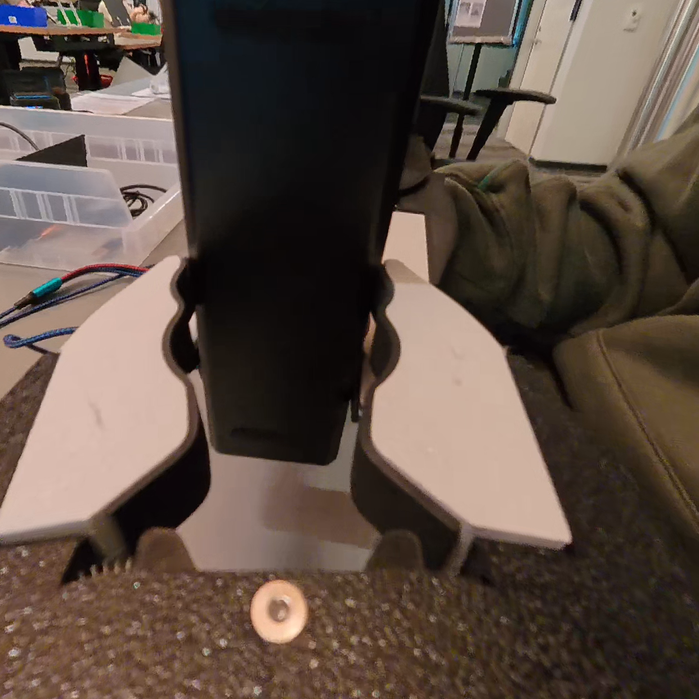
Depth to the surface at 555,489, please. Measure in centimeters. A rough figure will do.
About 7 centimeters
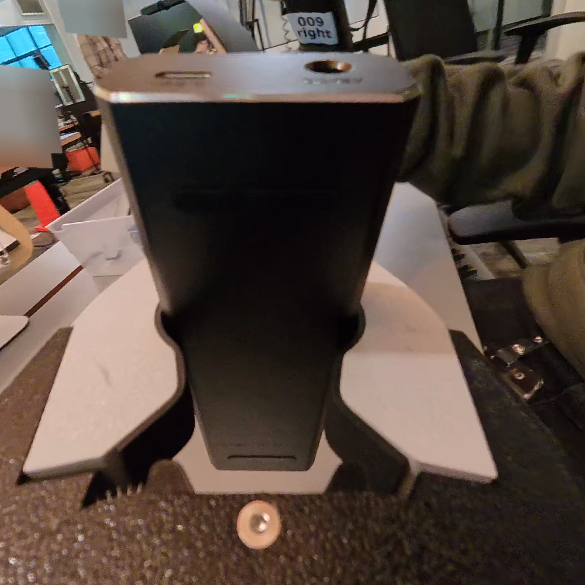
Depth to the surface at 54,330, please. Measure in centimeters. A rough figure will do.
About 46 centimeters
